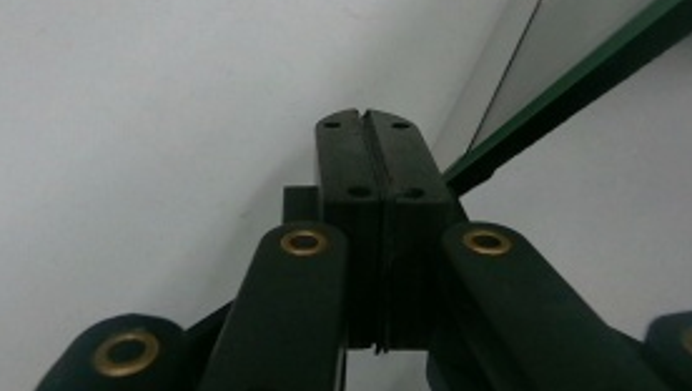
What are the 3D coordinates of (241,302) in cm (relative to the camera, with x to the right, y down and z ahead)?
(-1.2, 1.2, 6.3)

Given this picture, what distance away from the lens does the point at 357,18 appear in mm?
147

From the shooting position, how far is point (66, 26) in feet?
0.46

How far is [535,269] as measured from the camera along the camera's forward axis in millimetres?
68

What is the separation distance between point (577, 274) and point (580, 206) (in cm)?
1.7

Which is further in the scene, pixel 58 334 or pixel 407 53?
pixel 407 53

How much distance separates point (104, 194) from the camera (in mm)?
117

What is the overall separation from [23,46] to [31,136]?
29 mm

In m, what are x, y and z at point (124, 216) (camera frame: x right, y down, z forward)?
(-0.048, 0.005, 0.115)

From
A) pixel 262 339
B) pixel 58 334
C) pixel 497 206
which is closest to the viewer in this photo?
pixel 262 339

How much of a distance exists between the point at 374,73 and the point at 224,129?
41 mm

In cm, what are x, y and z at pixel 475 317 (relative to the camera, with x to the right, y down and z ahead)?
(1.5, 1.4, 6.3)

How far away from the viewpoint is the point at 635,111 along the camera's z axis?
138 mm

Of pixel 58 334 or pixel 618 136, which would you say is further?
pixel 618 136

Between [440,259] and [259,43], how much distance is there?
0.09m

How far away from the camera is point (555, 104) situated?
0.07 metres

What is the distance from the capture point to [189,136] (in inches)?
4.93

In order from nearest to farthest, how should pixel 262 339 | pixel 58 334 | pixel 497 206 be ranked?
1. pixel 262 339
2. pixel 58 334
3. pixel 497 206

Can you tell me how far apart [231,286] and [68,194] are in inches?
1.67

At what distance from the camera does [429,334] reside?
0.08 meters

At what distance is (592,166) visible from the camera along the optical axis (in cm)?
13.0

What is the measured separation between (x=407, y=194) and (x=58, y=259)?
7.5cm

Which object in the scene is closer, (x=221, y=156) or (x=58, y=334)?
(x=58, y=334)
